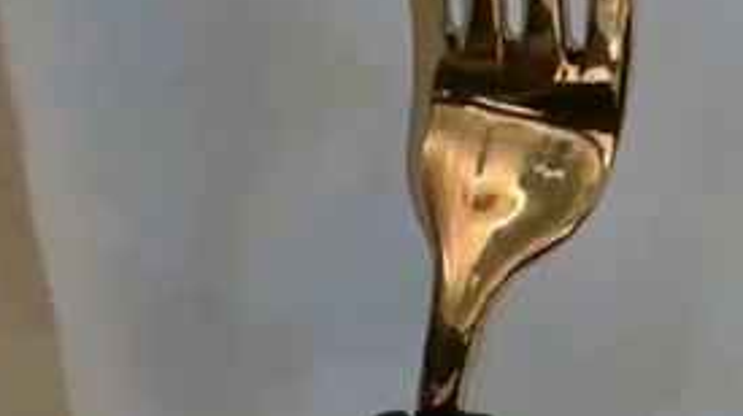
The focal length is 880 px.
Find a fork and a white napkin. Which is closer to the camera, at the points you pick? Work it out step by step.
Fork: at (520, 101), depth: about 10.0 cm
White napkin: at (720, 371), depth: about 12.5 cm
Compare the depths: 10.0 < 12.5
Closer to the camera: fork
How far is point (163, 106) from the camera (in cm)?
11.5
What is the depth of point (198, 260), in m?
0.121
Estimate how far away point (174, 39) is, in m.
0.113
